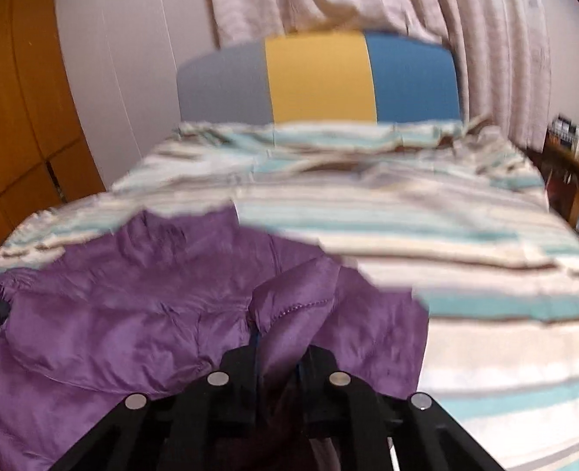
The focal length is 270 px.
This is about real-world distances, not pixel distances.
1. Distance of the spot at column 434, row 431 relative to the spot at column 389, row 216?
0.325 meters.
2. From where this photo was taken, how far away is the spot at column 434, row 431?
0.048 meters.
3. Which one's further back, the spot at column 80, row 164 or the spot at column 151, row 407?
The spot at column 80, row 164.
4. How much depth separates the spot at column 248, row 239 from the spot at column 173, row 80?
0.838 meters.
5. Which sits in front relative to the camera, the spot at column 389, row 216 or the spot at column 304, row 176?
The spot at column 389, row 216.
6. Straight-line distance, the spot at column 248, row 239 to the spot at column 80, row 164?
1.759 meters.
